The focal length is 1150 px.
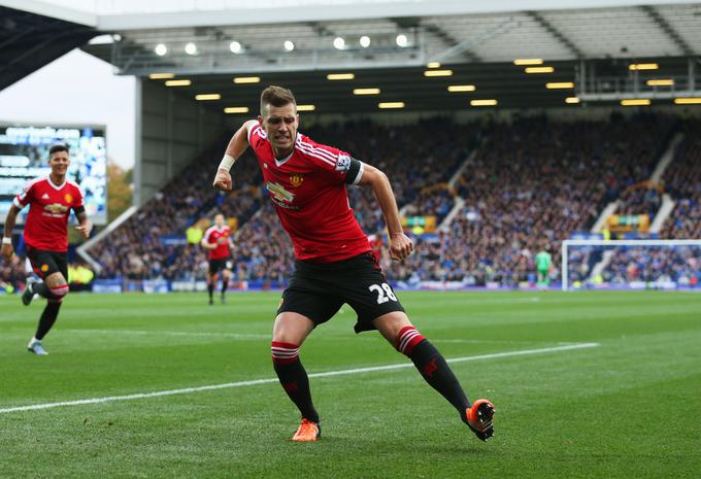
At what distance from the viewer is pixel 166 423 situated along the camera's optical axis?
7320mm

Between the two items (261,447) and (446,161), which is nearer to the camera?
(261,447)

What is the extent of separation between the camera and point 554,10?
42.8m

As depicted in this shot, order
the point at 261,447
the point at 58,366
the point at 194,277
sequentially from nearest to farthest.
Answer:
the point at 261,447, the point at 58,366, the point at 194,277

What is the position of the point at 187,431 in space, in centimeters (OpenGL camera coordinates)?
(-99, -116, -698)

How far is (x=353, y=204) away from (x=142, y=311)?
31.1 meters

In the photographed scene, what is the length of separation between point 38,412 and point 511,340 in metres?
9.61

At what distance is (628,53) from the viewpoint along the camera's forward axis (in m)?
46.7

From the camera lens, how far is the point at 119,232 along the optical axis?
5622 centimetres

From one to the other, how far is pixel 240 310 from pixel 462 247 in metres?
27.1

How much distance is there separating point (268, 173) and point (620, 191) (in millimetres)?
48536

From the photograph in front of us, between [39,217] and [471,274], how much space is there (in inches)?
1510

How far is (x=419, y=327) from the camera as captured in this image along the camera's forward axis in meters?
19.8

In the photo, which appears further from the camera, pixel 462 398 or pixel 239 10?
pixel 239 10

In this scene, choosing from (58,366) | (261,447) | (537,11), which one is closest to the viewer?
(261,447)

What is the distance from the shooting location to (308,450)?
635 centimetres

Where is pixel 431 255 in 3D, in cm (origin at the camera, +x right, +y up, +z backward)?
(366, -75, -5209)

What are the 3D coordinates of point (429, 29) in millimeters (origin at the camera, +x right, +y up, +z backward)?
(3149, 8397, -45969)

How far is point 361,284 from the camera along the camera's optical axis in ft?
22.4

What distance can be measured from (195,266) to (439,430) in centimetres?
4648

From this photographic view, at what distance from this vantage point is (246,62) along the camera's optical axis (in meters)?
49.4

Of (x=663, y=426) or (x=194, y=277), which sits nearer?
(x=663, y=426)

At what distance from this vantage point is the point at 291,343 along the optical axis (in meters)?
6.87
